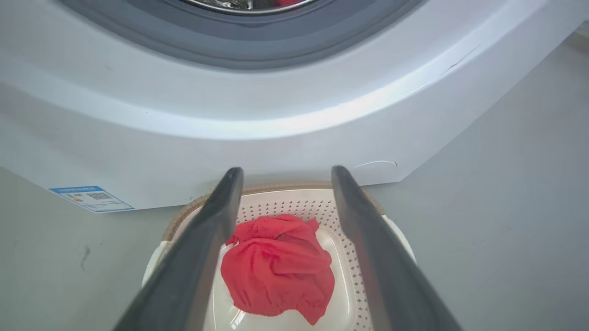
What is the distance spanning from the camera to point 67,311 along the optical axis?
34.4 centimetres

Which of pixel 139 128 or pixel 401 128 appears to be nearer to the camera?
pixel 139 128

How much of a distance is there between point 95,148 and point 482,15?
0.42 meters

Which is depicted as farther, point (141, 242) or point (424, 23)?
point (141, 242)

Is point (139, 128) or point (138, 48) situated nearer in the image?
point (138, 48)

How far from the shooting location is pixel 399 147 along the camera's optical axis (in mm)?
357

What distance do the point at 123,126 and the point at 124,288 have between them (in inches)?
12.34

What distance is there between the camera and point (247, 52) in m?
0.21

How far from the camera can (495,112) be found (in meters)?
0.72

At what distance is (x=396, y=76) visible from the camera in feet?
0.82

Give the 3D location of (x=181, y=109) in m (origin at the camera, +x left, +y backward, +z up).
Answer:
(0.125, -0.252, 0.056)

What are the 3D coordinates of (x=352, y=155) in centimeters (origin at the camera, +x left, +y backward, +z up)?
(-9.4, -35.6, 0.6)

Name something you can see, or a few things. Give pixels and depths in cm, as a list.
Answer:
- plain red garment (278,271): 33.6 cm
- blue label sticker (91,198): 36.6 cm

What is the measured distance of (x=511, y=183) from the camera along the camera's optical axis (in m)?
0.57

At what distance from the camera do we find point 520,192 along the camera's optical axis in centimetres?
55.6

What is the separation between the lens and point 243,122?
281mm

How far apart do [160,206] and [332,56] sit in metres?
0.41

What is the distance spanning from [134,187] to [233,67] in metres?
0.27
